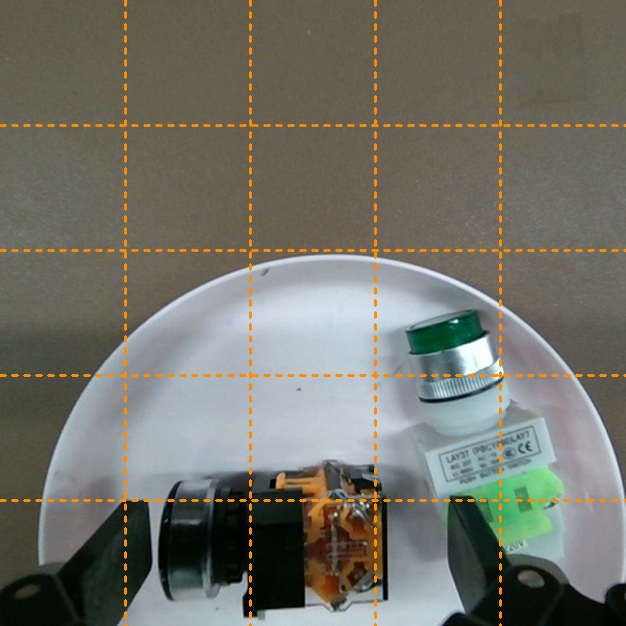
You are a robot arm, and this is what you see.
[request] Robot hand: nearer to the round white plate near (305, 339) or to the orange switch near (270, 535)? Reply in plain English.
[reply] Nearer: the orange switch
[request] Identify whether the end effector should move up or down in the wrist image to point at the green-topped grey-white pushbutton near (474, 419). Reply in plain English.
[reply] Shift up, then it points at the green-topped grey-white pushbutton near (474, 419).
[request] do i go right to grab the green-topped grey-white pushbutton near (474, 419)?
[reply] yep
